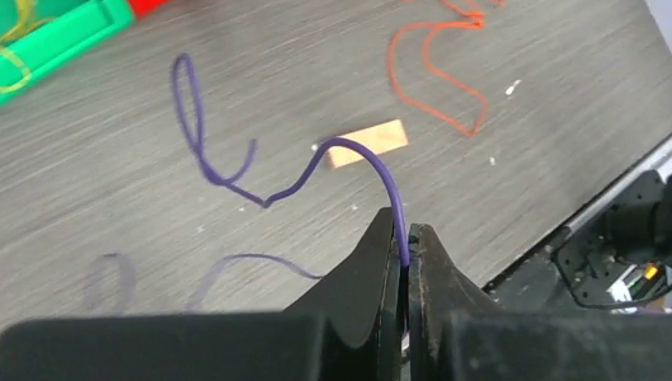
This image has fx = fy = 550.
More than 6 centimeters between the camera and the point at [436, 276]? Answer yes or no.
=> yes
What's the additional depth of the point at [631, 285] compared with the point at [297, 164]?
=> Looks like 11.0 centimeters.
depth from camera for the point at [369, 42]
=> Around 51.3 centimeters.
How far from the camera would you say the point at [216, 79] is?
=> Maybe 45.8 centimeters.
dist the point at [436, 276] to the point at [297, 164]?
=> 38.0 centimeters or so.
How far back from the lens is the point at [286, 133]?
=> 47.2 centimeters.
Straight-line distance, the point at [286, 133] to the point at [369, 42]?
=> That's roughly 12.3 centimeters.
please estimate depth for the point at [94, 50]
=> 43.0 centimeters from the camera.
